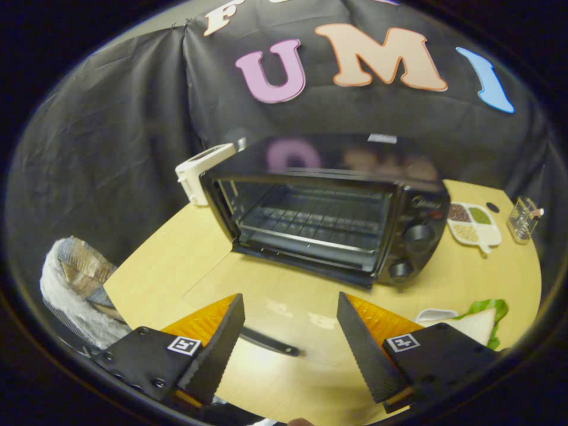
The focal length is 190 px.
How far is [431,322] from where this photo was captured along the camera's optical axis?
159 millimetres

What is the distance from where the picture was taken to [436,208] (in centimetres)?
13.4

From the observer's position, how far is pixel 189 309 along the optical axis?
274mm

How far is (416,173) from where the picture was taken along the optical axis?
15.9cm

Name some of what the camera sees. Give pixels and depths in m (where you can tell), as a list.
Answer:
- table (171, 267): 0.376 m
- sandwich (475, 325)
- toaster oven (325, 207): 0.400 m

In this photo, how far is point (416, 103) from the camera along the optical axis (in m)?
0.376

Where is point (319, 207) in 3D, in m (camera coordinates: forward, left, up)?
(0.405, -0.074, 0.014)

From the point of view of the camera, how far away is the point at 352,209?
373 millimetres

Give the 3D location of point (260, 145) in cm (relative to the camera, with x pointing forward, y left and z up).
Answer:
(34.2, 4.6, 14.5)

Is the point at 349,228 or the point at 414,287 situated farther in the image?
the point at 349,228

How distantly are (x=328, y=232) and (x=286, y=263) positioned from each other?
0.108 metres

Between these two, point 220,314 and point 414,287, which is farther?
point 414,287

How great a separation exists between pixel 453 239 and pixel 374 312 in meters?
0.313

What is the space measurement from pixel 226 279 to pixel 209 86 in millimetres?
878

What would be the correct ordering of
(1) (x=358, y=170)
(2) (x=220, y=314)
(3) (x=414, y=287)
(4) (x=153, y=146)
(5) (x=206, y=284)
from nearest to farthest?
(2) (x=220, y=314)
(1) (x=358, y=170)
(3) (x=414, y=287)
(5) (x=206, y=284)
(4) (x=153, y=146)

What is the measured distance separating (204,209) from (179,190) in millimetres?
372

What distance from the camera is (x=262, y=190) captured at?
1.307 ft

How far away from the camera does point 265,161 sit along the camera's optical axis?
253mm
